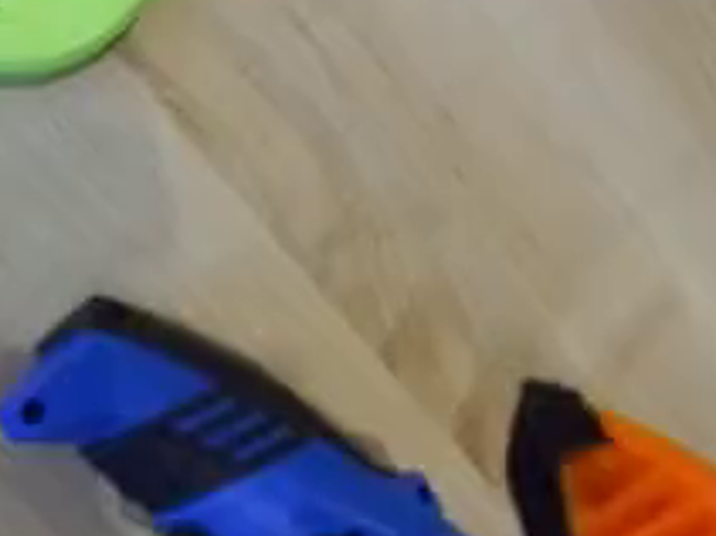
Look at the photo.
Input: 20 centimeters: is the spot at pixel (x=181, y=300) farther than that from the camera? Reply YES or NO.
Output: YES
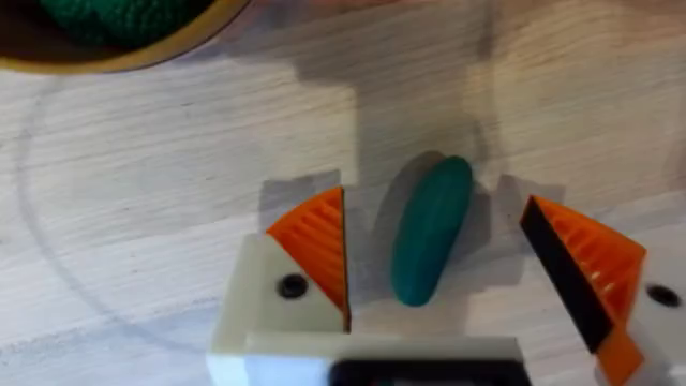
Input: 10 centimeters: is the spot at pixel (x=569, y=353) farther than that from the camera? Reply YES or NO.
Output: YES
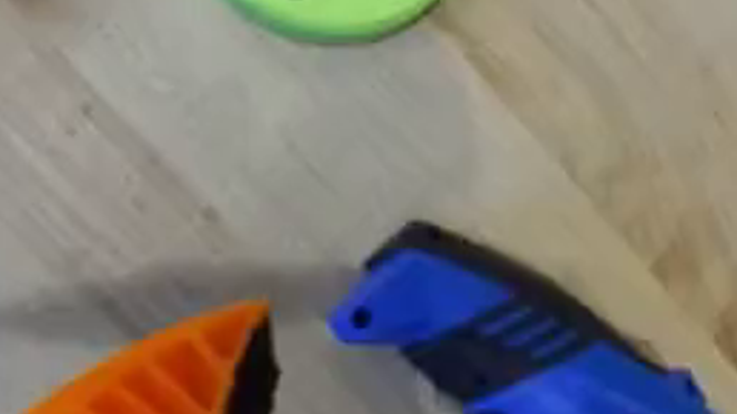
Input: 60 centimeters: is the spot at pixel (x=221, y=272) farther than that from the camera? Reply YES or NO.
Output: NO
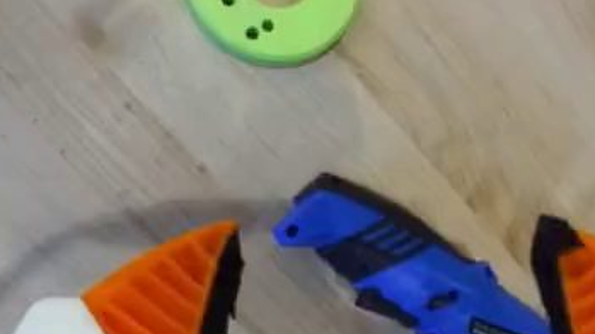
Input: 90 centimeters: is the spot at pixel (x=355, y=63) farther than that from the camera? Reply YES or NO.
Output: NO
